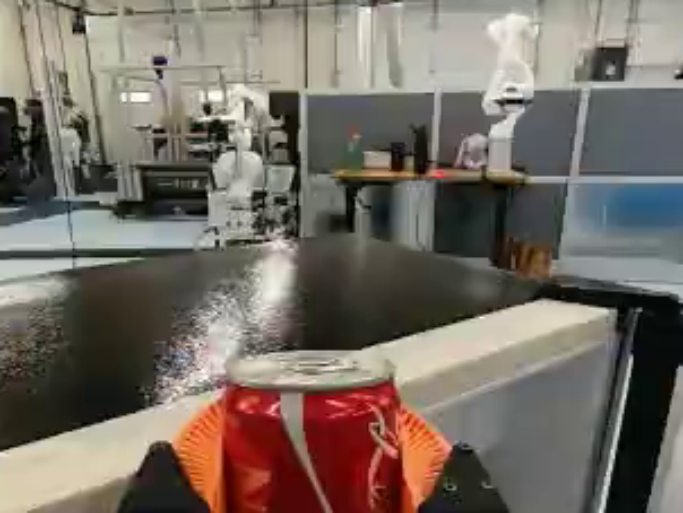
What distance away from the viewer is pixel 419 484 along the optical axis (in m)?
0.143

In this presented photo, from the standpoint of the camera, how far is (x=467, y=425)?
0.329 metres

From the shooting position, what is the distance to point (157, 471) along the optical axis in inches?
5.08

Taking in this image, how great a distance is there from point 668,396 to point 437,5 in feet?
24.888

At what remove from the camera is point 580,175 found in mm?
3490

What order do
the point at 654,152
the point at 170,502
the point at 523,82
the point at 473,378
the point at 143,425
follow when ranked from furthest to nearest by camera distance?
the point at 654,152
the point at 523,82
the point at 473,378
the point at 143,425
the point at 170,502

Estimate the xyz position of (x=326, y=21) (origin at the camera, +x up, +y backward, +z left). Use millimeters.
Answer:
(2817, -7017, 181)

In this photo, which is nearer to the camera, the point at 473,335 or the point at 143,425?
the point at 143,425

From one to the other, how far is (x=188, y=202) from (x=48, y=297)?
233.18 inches

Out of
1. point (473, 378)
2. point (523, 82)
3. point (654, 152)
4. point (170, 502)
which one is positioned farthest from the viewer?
point (654, 152)

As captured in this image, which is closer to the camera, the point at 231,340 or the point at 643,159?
the point at 231,340

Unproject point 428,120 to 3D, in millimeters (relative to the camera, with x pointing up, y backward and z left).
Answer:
(803, -3451, -531)

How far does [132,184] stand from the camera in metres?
5.946

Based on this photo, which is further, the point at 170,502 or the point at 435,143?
the point at 435,143

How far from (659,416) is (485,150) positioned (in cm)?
295.0

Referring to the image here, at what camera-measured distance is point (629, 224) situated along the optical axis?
3.521m

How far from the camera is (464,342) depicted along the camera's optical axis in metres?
0.339

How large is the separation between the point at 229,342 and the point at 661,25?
8310 millimetres

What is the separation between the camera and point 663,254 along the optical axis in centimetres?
353.5

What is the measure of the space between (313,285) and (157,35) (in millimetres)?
7326

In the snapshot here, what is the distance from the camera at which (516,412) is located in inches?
14.33

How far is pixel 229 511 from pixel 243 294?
301 mm

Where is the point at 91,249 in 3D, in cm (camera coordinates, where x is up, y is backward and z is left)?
(4.1, -443.0, 205.7)
